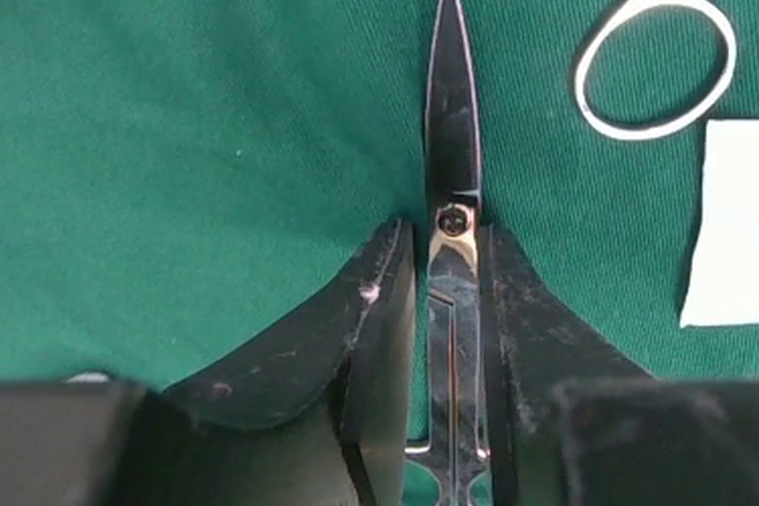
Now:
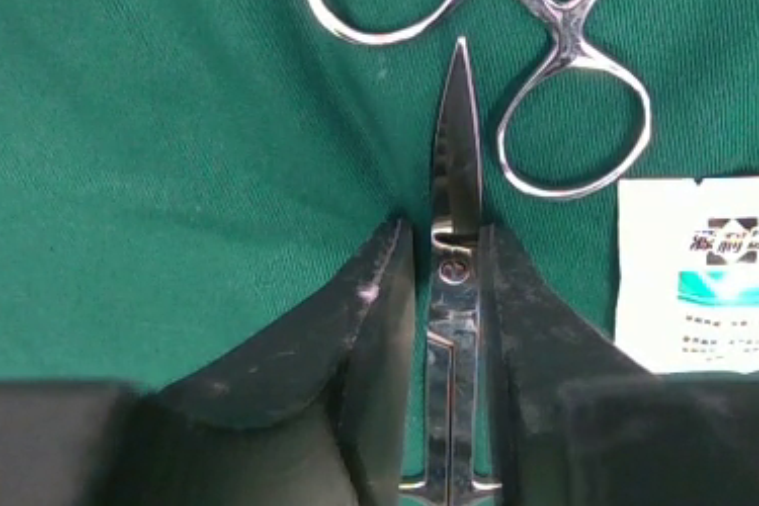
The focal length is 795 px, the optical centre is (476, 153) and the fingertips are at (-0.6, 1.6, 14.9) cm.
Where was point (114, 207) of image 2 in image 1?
[156, 142]
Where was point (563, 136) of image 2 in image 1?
[646, 75]
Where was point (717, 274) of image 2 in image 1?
out of view
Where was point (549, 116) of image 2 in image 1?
[633, 54]
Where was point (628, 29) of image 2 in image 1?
out of view
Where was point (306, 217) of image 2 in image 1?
[352, 157]
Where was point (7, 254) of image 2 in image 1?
[42, 190]
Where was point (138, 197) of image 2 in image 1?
[180, 133]
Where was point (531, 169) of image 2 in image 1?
[612, 109]
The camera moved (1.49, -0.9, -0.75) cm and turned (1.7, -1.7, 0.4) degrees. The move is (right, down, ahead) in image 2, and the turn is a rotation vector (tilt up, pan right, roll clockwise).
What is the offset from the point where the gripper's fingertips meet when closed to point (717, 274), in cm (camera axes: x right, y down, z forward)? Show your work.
Same point in image 1: out of view, so can't triangulate
Depth ≈ 15.2 cm
Right of the camera = (x - centre x) * depth / focal length = (717 - 476) * 15.2 / 795 = 4.6 cm
Down from the camera = (y - centre y) * depth / focal length = (274 - 153) * 15.2 / 795 = 2.3 cm
From the fingertips = (right, down, depth) - fingertips = (4.6, 2.3, 15.2) - (-0.6, 1.6, 14.9) = (5.2, 0.7, 0.3) cm
Would the fingertips close on that exact spot? no
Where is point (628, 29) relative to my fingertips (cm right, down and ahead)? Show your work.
Same point in image 1: out of view, so can't triangulate
Depth ≈ 13.2 cm
Right of the camera = (x - centre x) * depth / focal length = (628 - 476) * 13.2 / 795 = 2.5 cm
Down from the camera = (y - centre y) * depth / focal length = (29 - 153) * 13.2 / 795 = -2.1 cm
From the fingertips = (right, down, depth) - fingertips = (2.5, -2.1, 13.2) - (-0.6, 1.6, 14.9) = (3.1, -3.7, -1.7) cm
Would the fingertips close on that exact spot? no
